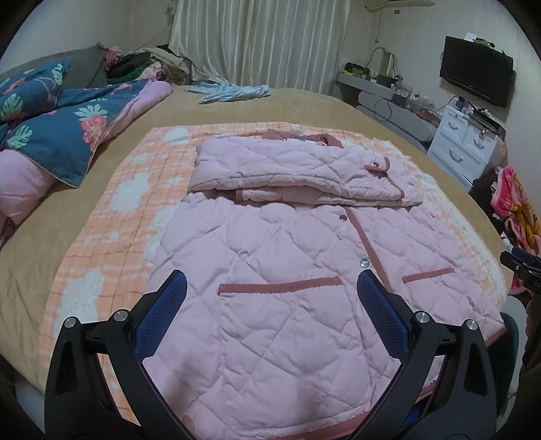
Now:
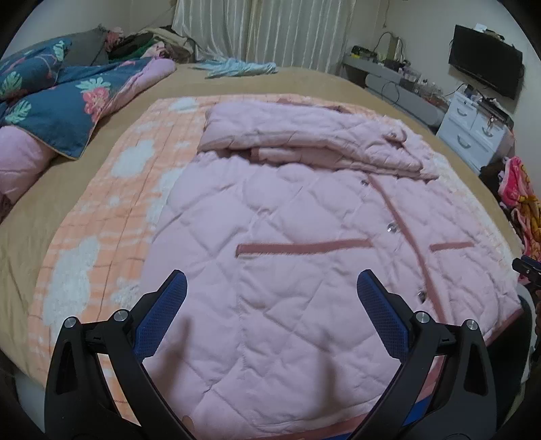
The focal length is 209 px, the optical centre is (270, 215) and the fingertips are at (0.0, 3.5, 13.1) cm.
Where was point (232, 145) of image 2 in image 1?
[218, 186]
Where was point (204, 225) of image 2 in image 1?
[193, 267]
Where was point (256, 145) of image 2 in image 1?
[240, 186]
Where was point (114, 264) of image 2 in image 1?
[117, 296]
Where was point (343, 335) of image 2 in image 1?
[305, 361]
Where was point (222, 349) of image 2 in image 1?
[206, 368]
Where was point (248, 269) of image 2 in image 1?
[228, 305]
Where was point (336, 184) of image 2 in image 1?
[314, 223]
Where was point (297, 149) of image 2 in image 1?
[278, 188]
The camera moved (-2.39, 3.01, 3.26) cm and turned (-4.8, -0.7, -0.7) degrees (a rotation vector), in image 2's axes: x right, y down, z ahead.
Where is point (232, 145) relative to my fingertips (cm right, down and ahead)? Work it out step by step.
In image 1: (218, 186)
Lens distortion: too large to triangulate
Depth ≈ 29.7 cm
Right of the camera ≈ -5.7 cm
Down from the camera ≈ -10.6 cm
From the fingertips = (right, down, depth) - fingertips = (-5.7, -10.6, 29.7) - (0.0, 3.5, 13.1) = (-5.7, -14.1, 16.6) cm
If I closed now, would that point be between the fingertips? no
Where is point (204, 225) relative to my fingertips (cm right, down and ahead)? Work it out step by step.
In image 1: (193, 267)
Lens distortion: too large to triangulate
Depth ≈ 19.8 cm
Right of the camera ≈ -6.4 cm
Down from the camera ≈ 1.0 cm
From the fingertips = (right, down, depth) - fingertips = (-6.4, 1.0, 19.8) - (0.0, 3.5, 13.1) = (-6.4, -2.5, 6.7) cm
If I closed now, would that point be between the fingertips? no
